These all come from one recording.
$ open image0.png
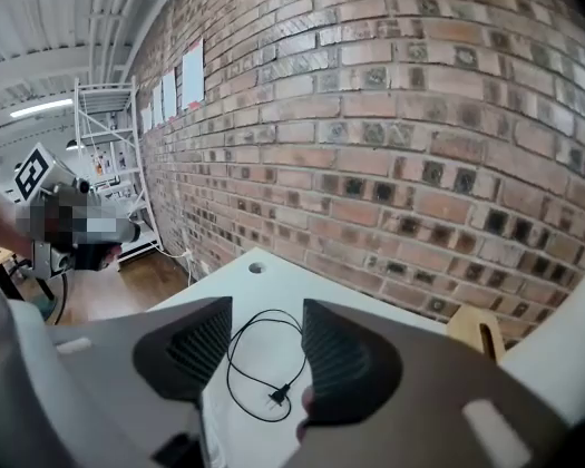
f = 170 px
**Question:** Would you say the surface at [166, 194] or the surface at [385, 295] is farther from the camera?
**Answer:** surface at [166, 194]

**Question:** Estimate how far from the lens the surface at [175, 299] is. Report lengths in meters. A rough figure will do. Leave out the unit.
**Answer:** 0.39

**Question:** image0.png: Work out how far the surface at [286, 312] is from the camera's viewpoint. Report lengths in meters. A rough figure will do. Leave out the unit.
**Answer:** 0.41

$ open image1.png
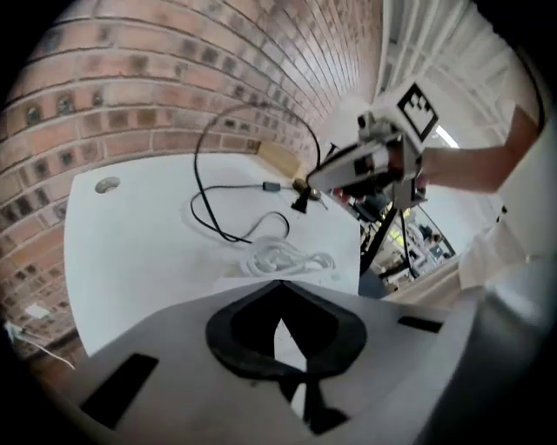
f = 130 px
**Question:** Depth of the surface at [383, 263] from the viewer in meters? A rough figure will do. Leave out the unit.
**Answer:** 2.30

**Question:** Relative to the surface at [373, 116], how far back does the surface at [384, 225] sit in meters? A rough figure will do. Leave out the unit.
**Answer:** 0.38

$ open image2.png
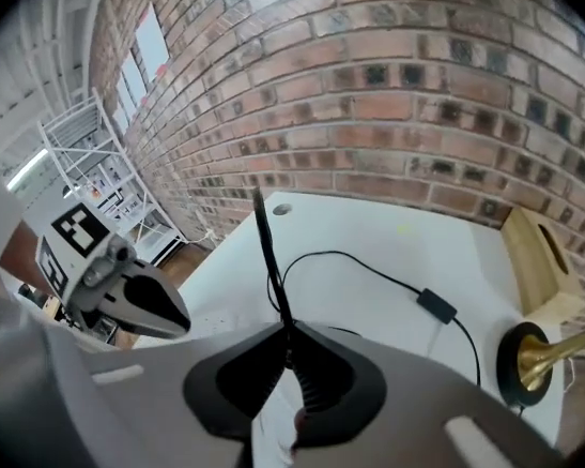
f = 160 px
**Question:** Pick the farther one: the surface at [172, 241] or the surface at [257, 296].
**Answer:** surface at [172, 241]

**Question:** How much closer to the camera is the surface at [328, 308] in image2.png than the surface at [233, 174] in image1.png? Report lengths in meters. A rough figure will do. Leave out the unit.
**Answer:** 0.15

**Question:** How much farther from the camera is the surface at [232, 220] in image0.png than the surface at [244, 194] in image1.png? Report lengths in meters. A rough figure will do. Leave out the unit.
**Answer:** 0.36

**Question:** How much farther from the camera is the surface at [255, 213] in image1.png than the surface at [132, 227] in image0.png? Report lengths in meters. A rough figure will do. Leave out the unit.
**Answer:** 0.15

